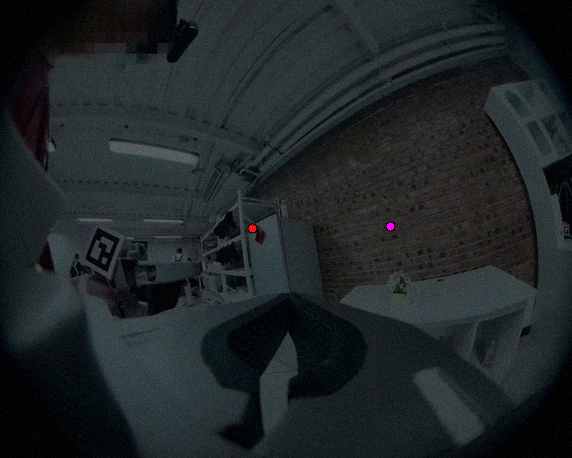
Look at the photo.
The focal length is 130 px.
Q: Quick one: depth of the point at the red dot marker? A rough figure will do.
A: approximately 1.4 m
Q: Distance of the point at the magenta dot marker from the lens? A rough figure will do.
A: approximately 1.0 m
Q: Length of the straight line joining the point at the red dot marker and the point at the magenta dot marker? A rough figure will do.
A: approximately 1.3 m
